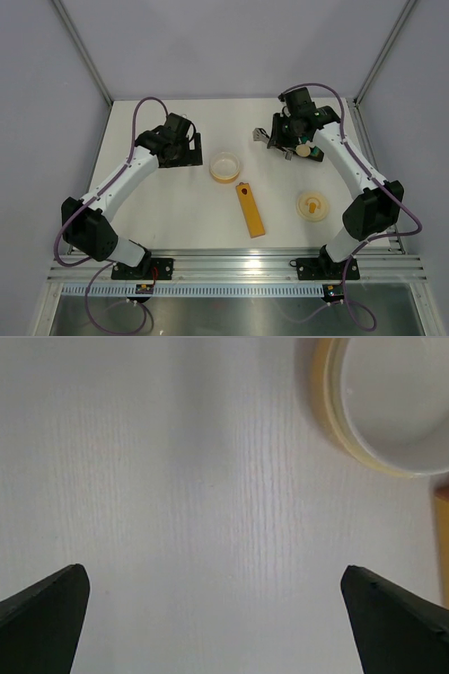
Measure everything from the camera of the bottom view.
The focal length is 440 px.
So is the bowl at pixel [432, 372] left of the fingers, or right of them?
right
What's the distance from my viewpoint to the bowl at pixel [432, 372] (cm)? A rough figure will do.
29
